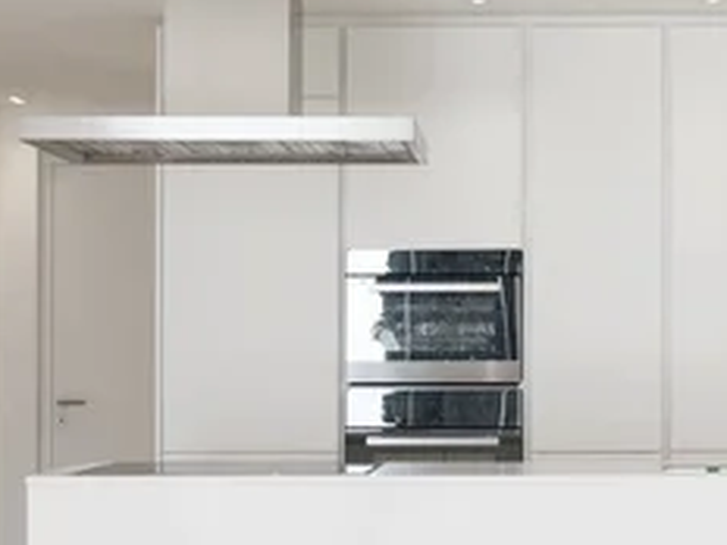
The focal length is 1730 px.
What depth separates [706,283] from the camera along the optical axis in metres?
5.69

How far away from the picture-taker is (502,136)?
5.78m

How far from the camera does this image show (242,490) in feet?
13.7

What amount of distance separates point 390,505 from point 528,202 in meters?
1.85

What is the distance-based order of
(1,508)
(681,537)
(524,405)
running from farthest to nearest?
1. (1,508)
2. (524,405)
3. (681,537)

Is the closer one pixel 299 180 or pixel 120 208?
pixel 299 180

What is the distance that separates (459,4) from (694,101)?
2.78ft

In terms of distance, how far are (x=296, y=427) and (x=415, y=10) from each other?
4.69 ft

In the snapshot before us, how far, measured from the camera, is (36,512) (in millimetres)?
4217

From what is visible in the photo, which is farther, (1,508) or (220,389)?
(1,508)

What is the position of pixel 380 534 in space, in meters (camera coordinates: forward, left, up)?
(4.15, -0.04, -0.63)

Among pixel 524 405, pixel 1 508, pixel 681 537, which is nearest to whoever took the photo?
pixel 681 537

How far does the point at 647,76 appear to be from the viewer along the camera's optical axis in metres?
5.74

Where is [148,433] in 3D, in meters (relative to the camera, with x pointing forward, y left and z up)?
(8.02, 0.97, -0.74)

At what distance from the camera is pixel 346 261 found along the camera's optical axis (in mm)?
5808

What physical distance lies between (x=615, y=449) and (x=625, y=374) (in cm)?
25

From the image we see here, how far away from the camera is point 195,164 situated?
552 centimetres

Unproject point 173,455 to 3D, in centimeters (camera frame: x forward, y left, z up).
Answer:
(578, 62, -61)

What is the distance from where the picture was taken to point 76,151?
494 cm

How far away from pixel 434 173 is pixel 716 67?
3.30 ft

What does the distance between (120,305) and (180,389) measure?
7.43 ft

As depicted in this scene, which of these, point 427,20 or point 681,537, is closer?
point 681,537

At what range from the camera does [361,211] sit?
581 cm
